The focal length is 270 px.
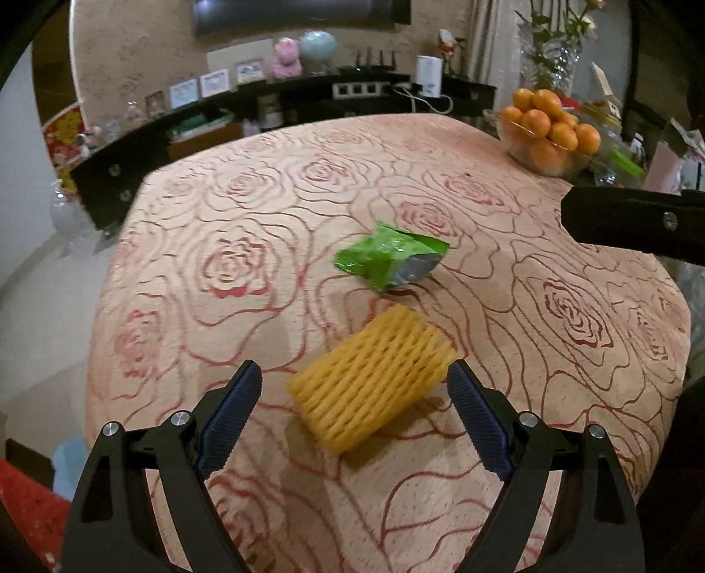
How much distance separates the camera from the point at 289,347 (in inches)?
6.01

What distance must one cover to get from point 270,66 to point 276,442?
53.40 inches

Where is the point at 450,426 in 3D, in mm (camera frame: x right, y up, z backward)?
(49, -68, -121)

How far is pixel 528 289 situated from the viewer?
0.180 meters

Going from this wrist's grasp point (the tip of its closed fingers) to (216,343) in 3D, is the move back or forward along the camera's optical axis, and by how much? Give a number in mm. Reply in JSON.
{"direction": "forward", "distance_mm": 23}

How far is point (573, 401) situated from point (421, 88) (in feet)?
4.988

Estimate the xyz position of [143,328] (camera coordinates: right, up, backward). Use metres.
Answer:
(-0.156, -0.026, -0.158)

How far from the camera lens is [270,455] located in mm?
112

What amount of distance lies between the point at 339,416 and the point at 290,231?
16.3 cm

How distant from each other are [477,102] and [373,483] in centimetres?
182.1

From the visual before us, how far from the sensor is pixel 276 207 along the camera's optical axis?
0.817 ft

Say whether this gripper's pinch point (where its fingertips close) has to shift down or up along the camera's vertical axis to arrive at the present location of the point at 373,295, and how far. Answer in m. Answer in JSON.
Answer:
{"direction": "up", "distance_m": 0.033}

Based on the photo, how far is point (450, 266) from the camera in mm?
195

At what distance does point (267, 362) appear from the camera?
14.6 cm

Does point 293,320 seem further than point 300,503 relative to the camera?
Yes

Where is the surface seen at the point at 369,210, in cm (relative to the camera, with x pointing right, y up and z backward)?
(1.5, 7.6, -24.2)

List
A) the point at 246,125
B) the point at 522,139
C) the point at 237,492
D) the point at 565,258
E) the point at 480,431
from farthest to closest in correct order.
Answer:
the point at 246,125
the point at 522,139
the point at 565,258
the point at 237,492
the point at 480,431

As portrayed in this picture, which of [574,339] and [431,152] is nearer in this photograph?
[574,339]

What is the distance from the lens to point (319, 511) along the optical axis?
0.311ft

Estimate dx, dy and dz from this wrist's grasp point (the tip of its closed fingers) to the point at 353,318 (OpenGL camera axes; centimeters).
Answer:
(0.0, 2.0, -3.6)

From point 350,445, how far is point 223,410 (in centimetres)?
5.8

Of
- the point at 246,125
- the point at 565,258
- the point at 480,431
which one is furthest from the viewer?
the point at 246,125

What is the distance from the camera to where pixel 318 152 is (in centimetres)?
34.5

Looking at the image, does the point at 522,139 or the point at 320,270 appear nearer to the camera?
the point at 320,270

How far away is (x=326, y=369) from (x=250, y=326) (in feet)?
0.219

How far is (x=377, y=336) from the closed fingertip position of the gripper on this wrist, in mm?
18

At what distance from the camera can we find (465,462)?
10.8cm
